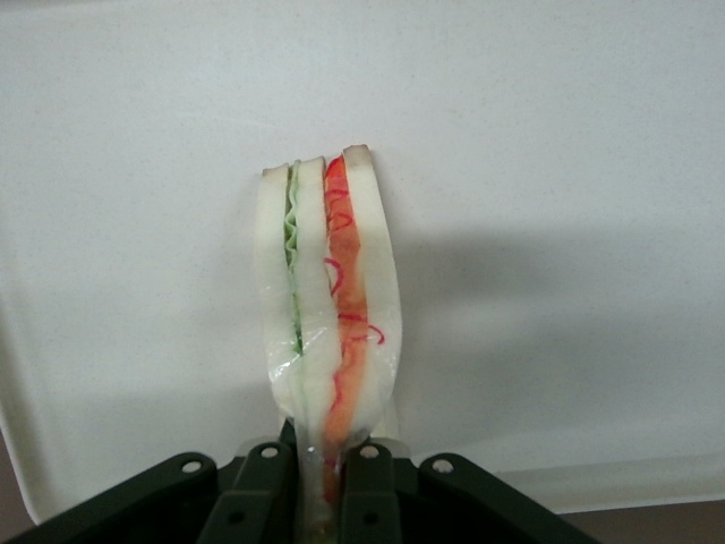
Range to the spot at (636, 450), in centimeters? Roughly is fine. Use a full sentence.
The estimated depth of the spot at (636, 450) from the camera is 22cm.
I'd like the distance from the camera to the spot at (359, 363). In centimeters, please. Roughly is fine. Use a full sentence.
The spot at (359, 363) has a depth from the camera of 13cm.
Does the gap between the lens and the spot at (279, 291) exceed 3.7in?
yep
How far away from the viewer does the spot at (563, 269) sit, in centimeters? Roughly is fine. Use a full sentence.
Measured from the camera, the spot at (563, 269) is 20cm away.
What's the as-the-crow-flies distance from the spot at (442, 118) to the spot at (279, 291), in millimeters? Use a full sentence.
Between the spot at (442, 118) and the spot at (279, 291), the distance is 106mm.
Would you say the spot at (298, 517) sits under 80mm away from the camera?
nope
